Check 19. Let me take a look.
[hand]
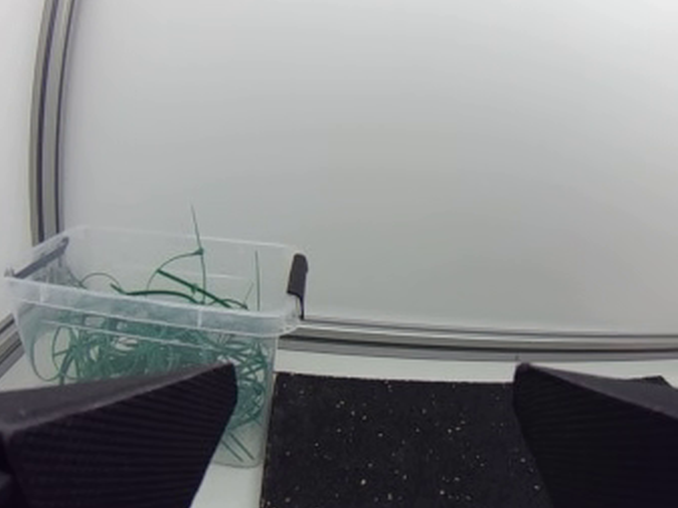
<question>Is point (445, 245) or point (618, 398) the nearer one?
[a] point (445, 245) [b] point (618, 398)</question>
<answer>b</answer>
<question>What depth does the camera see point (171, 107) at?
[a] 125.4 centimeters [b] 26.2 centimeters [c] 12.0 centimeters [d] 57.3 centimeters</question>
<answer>d</answer>
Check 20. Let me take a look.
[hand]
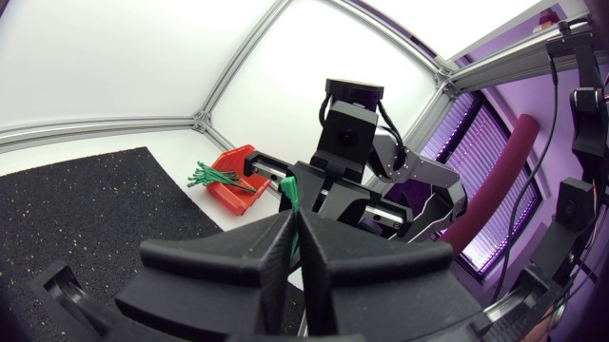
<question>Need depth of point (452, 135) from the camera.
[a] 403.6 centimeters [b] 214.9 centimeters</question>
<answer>b</answer>
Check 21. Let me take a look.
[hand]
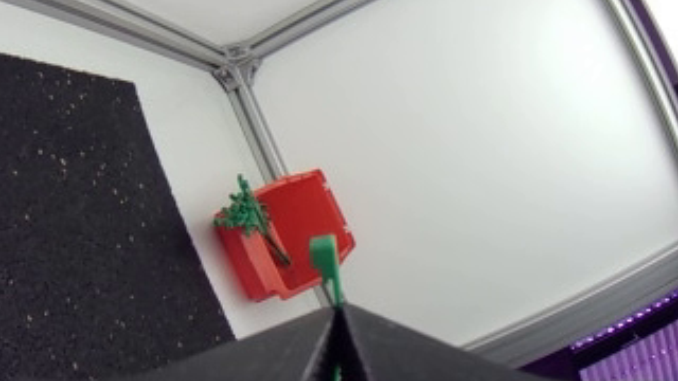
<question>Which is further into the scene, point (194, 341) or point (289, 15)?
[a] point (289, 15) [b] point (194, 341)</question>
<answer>a</answer>
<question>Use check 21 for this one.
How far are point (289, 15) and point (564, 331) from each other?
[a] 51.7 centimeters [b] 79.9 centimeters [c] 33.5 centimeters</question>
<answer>b</answer>
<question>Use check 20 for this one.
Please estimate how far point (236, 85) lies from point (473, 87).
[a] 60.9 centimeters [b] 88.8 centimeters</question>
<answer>b</answer>
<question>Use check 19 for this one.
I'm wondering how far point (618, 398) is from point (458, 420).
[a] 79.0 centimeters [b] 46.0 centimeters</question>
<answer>b</answer>
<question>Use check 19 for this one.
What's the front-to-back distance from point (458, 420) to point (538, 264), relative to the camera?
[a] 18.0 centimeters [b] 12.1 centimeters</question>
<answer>a</answer>
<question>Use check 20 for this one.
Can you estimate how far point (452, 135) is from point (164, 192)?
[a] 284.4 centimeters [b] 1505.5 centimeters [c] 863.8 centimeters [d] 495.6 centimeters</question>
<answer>a</answer>
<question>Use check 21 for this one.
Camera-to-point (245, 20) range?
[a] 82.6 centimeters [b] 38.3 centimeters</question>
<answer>a</answer>
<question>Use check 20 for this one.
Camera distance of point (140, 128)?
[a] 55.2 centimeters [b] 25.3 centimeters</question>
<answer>a</answer>
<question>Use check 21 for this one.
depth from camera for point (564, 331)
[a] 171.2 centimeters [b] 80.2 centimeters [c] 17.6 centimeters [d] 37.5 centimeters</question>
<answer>b</answer>
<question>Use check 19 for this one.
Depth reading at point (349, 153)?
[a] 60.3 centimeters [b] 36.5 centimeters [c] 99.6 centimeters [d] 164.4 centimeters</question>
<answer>a</answer>
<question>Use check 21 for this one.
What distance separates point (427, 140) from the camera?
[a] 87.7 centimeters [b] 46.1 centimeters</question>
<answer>a</answer>
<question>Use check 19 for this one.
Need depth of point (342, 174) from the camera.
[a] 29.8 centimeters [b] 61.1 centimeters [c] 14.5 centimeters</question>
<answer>b</answer>
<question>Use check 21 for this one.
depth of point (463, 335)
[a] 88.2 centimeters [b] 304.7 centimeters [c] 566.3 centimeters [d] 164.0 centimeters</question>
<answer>a</answer>
